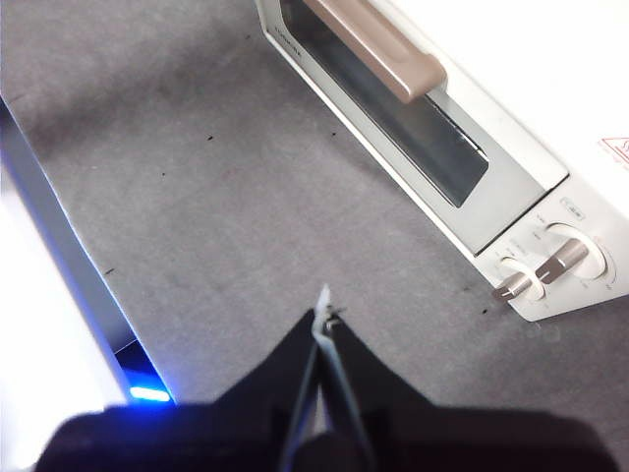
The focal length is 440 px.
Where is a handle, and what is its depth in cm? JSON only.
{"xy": [409, 71], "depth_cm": 22.4}
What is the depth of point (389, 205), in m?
0.413
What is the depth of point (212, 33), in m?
0.474
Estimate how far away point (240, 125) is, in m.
0.441
